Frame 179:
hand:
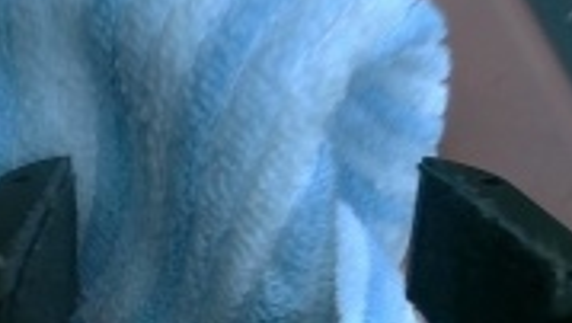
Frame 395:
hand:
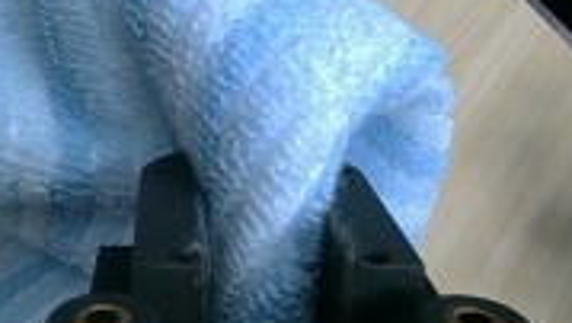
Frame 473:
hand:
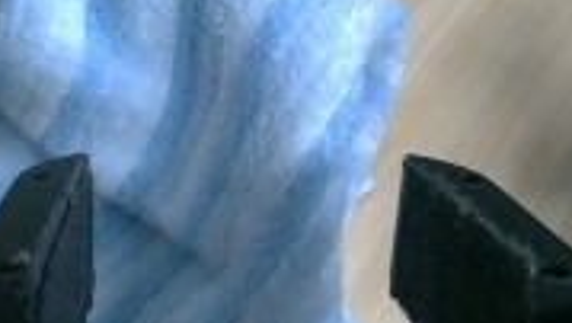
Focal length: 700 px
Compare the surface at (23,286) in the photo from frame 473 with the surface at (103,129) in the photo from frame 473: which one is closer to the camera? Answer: surface at (23,286) in the photo from frame 473
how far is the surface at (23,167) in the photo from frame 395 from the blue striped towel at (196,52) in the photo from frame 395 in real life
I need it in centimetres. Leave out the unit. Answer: 4.5
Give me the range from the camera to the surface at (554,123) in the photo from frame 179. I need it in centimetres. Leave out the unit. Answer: 14.1
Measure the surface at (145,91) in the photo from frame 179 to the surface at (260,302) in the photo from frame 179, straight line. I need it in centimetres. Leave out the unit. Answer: 3.5
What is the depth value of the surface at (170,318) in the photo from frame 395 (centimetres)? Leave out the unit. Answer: 7.6
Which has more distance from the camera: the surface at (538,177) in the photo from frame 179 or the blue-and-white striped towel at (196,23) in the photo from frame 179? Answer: surface at (538,177) in the photo from frame 179
